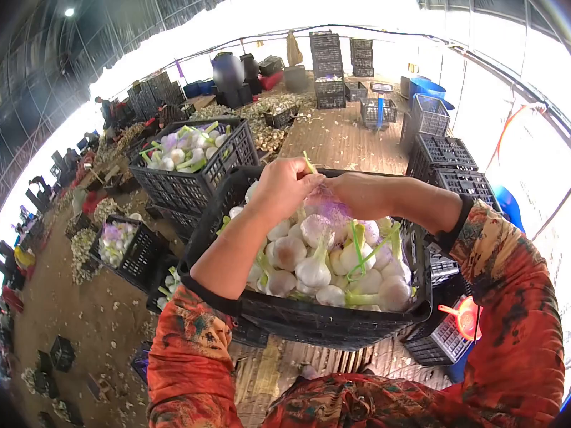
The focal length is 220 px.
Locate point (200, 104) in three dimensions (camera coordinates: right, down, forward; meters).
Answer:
(-2.163, -2.761, 4.720)

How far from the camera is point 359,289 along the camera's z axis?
1.087 ft

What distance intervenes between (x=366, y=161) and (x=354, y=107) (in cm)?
148.8

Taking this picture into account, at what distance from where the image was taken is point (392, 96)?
3.599 meters

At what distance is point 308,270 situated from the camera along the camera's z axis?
1.053 feet

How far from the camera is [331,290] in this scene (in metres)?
0.329

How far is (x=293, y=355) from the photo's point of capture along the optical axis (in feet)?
3.981

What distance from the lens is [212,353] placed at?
19.6 cm

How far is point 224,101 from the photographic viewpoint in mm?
4203

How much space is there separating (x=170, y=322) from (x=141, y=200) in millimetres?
3286

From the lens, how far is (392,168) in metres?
2.083

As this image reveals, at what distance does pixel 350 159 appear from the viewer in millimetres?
2267

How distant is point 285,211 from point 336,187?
0.081 m

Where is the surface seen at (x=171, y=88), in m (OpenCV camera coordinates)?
(-3.086, -3.373, 4.589)

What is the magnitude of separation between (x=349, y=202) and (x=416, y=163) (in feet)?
3.025

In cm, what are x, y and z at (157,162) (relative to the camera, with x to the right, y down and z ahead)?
(-46.3, -18.5, 67.7)
